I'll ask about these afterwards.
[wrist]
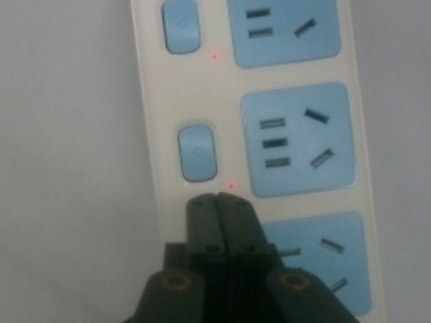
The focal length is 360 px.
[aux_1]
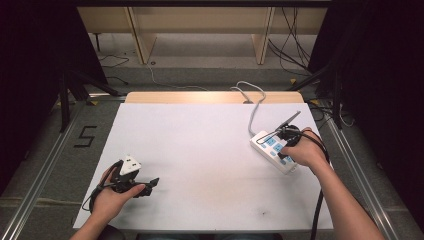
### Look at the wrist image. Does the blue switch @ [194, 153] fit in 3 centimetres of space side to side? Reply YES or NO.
YES.

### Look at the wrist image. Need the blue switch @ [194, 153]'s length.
1.9 centimetres.

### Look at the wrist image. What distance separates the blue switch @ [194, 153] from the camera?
11.8 centimetres.

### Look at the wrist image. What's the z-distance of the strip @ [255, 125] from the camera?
11.6 centimetres.

